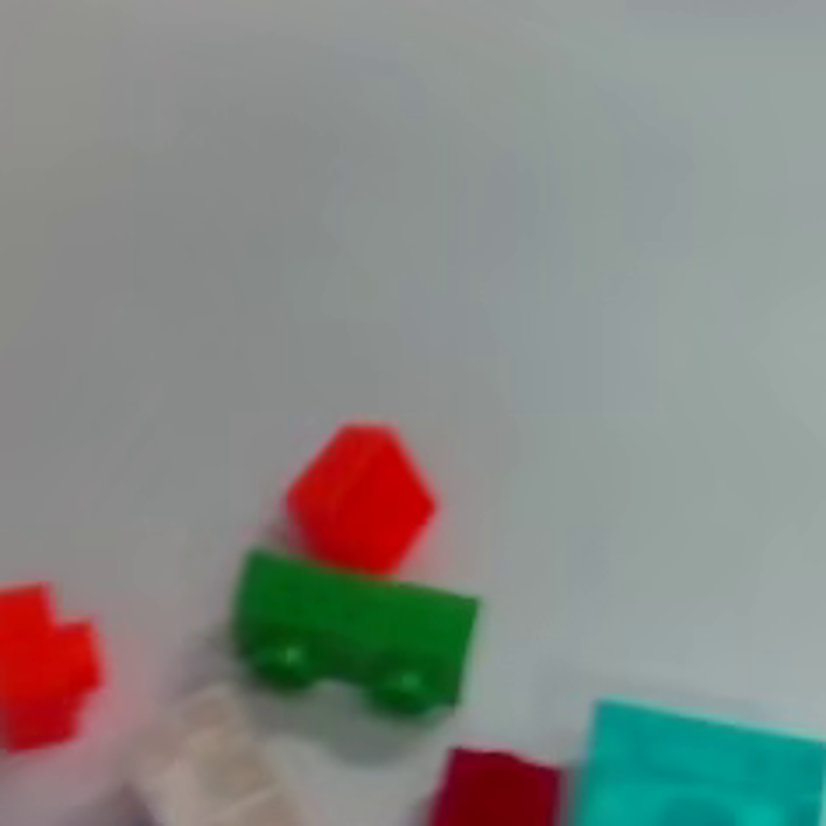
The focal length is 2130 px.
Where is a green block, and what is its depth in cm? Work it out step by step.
Location: (316, 624)
Edge pixels: (236, 612), (465, 662)
Size in the image = √((465 - 236)² + (662 - 612)²) = 234 px
Physical size ≈ 3.0 cm
Depth = focal length × physical size / size in the image = 2130 × 3.0 / 234 = 27.3 cm
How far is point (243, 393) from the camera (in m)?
0.309
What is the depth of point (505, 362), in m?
0.318
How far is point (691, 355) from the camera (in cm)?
32.3
